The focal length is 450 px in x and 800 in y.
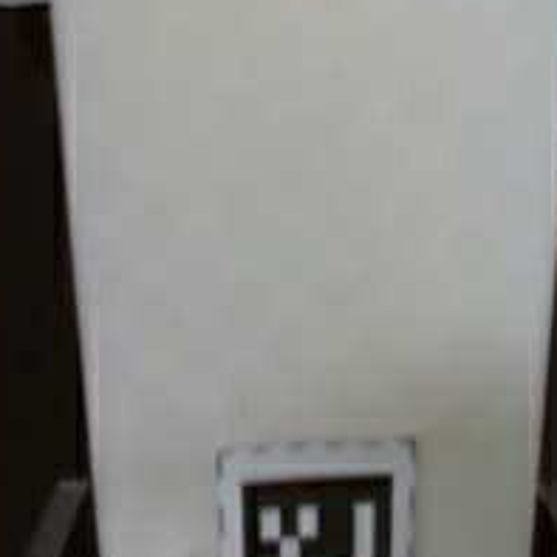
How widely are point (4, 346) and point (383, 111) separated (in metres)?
0.24

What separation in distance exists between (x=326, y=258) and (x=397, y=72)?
0.056 feet

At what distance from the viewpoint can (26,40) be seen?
0.21 metres

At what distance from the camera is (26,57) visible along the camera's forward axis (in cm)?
21.0

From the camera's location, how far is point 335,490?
5.7cm

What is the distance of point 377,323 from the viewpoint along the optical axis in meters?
0.06

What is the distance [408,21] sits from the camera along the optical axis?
0.04 metres

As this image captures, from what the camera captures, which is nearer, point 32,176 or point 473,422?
point 473,422

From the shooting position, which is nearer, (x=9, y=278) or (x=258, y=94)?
(x=258, y=94)

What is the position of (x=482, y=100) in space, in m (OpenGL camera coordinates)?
(0.020, 0.010, -0.043)

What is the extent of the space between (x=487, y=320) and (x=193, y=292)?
0.03 meters

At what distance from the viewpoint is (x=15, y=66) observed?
0.691ft

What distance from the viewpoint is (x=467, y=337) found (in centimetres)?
4.7

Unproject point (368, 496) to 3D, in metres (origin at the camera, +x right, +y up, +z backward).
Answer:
(0.012, -0.016, -0.059)

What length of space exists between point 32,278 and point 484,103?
0.23 m

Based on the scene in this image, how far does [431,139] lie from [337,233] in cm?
1.3

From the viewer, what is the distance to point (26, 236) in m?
0.22

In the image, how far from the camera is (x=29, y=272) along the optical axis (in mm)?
225

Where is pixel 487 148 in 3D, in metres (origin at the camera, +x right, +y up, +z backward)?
(0.021, 0.007, -0.044)

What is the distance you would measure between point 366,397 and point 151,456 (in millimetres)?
27

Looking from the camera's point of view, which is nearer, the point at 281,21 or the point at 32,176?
the point at 281,21
